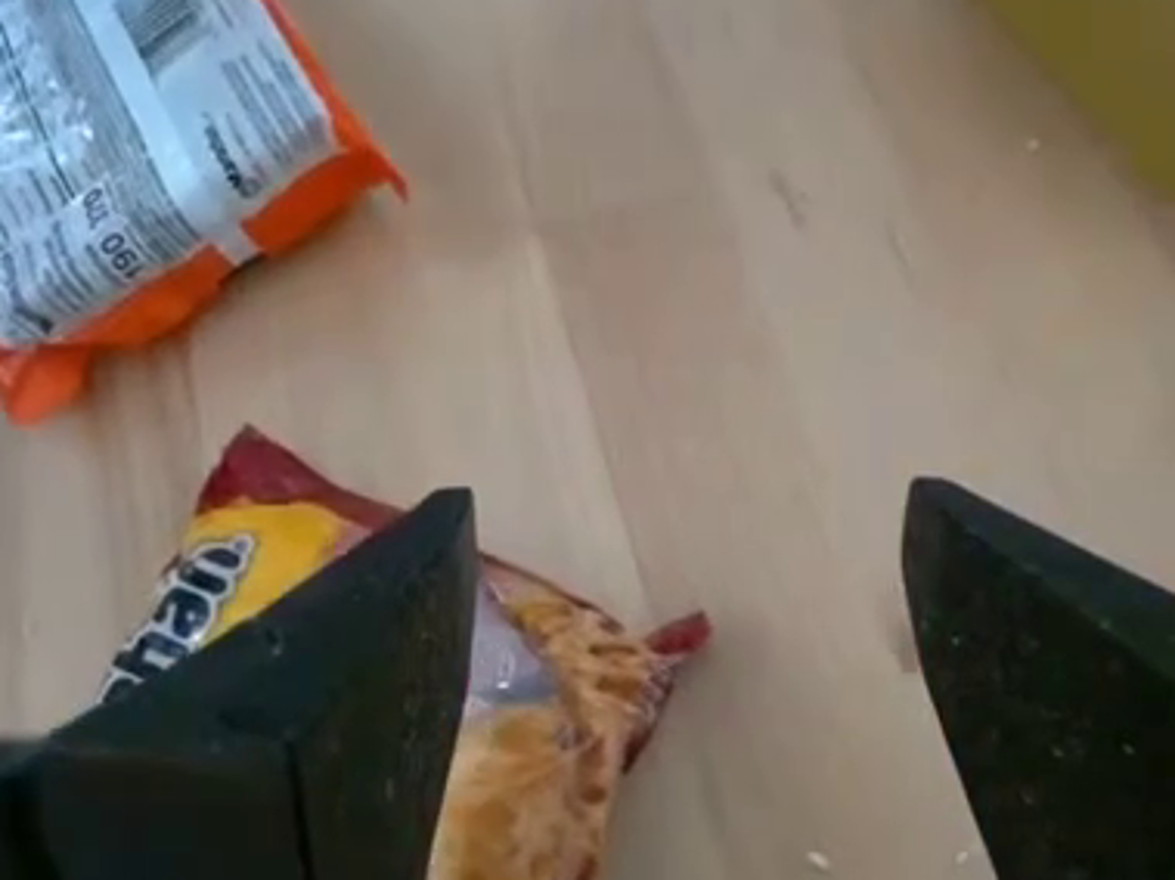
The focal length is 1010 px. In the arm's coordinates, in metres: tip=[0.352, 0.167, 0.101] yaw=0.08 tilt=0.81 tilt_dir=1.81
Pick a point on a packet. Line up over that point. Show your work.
Packet: at (137, 140)
Spot straight below the gripper: (735, 684)
Error right in the picture ≈ -0.134 m
Error up in the picture ≈ 0.123 m
Picture right, in the arm's axes = (cos(yaw), sin(yaw)) = (cos(0.08), sin(0.08)) = (0.997, 0.080)
Picture up, in the arm's axes = (-sin(yaw), cos(yaw)) = (-0.080, 0.997)
Move = error right × picture right + error up × picture up = -0.134 × (0.997, 0.080) + 0.123 × (-0.080, 0.997) = (-0.143, 0.112) m
Goal = tip + move = (0.352, 0.167) + (-0.143, 0.112) = (0.209, 0.279) m
Distance to move = √((-0.143)² + 0.112²) = 0.182 m
Lined up to begin with (within 0.02 m)? 0.182 ≥ 0.02, so no
